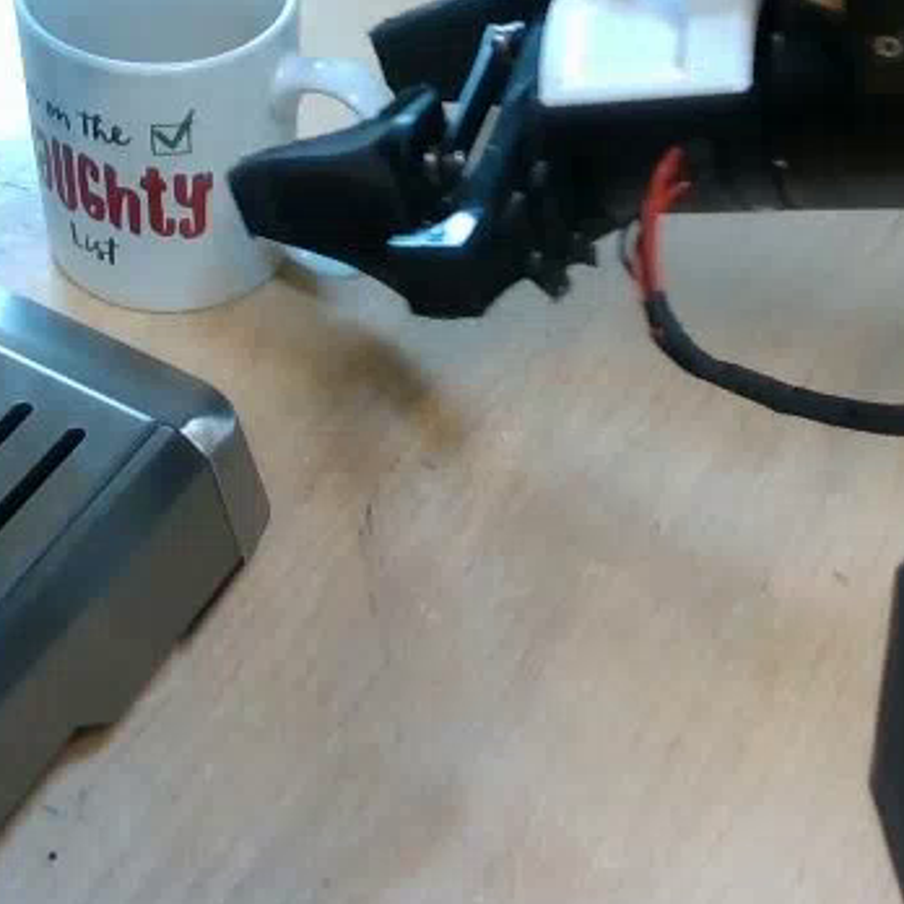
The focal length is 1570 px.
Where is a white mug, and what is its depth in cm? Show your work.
Pixel: (151, 113)
Opposite edges: (31, 131), (381, 78)
Size in pixels = sqrt((381 - 31)**2 + (131 - 78)**2) = 354 px
Actual size ~ 10.2 cm
Distance = focal length * actual size / size in pixels = 1570 * 10.2 / 354 = 45.2 cm
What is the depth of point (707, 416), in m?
0.47
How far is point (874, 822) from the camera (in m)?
0.38
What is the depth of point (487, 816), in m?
0.38
